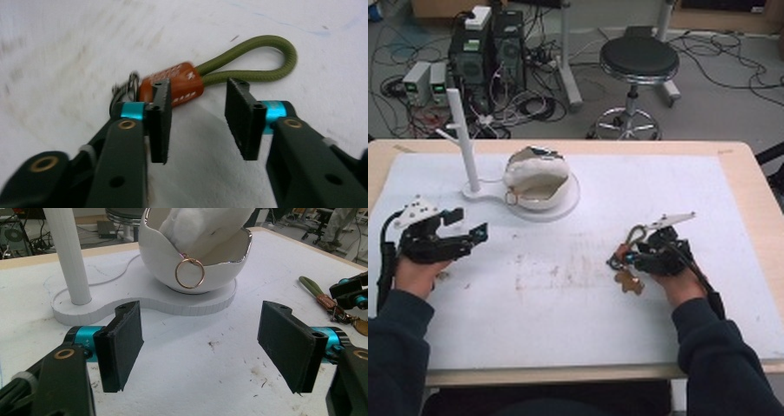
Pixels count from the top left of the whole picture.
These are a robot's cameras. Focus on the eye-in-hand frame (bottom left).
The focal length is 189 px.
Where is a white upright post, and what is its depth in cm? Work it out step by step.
Pixel: (67, 256)
Edges: (59, 257), (80, 252)
Apparent size = sqrt((80 - 59)^2 + (257 - 252)^2) = 22 px
True size ≈ 1.9 cm
Depth = focal length * true size / apparent size = 189 * 1.9 / 22 = 16.3 cm
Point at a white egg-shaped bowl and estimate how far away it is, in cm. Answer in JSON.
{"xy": [161, 256], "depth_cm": 19.7}
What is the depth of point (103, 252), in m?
0.34
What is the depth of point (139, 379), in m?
0.16
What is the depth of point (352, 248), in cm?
238.4
